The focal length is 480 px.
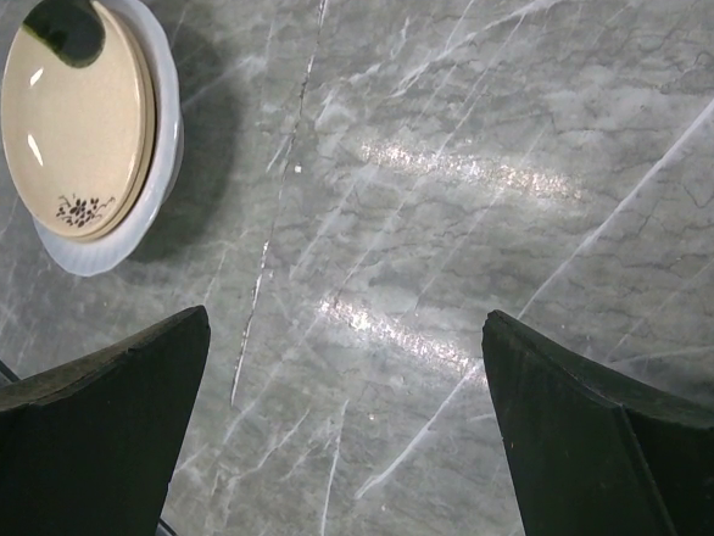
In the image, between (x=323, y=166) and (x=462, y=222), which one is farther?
(x=323, y=166)

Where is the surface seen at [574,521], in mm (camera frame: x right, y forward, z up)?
(39, 85, -45)

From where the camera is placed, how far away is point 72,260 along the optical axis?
0.321 metres

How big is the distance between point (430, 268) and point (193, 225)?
169 mm

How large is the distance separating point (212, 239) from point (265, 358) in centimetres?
8.3

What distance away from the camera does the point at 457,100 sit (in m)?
0.213

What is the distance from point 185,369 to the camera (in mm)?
132

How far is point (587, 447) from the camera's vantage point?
0.080m

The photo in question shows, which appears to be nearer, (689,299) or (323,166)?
(689,299)

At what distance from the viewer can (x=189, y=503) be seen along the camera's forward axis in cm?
31.5

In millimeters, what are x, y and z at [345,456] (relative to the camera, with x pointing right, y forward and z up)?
(-6, 247, -97)

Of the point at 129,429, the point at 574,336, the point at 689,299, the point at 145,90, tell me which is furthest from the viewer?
the point at 145,90

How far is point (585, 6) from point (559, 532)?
0.186 meters

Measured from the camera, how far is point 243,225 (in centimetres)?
28.6

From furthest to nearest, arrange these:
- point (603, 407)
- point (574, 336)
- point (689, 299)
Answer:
point (574, 336) → point (689, 299) → point (603, 407)

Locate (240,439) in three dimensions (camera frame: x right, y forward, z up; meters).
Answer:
(-0.070, 0.288, -0.103)

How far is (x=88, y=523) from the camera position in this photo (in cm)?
8.6

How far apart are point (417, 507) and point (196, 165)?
0.781 feet

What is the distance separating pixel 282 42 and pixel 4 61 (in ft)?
1.214

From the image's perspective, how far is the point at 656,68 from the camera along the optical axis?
0.172 meters

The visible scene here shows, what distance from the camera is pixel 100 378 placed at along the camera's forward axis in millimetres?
90

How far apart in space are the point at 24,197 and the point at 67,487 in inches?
12.91

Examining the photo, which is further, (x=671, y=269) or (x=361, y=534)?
(x=361, y=534)
